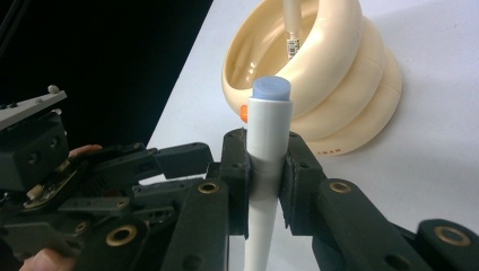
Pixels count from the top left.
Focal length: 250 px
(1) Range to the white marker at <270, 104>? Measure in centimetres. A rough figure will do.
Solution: about 8 cm
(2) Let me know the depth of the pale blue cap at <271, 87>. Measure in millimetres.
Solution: about 80 mm
